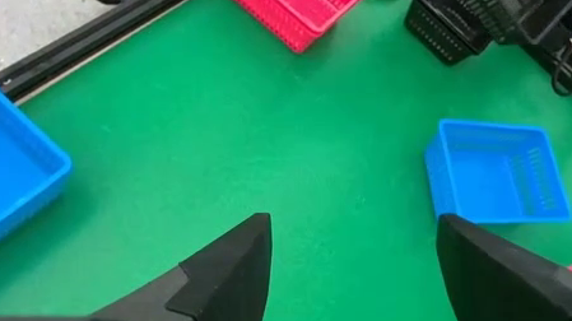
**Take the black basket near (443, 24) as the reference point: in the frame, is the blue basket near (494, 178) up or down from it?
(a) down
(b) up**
a

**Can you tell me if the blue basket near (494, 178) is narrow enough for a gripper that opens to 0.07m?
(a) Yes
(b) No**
b

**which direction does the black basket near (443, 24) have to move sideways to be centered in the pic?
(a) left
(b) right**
a

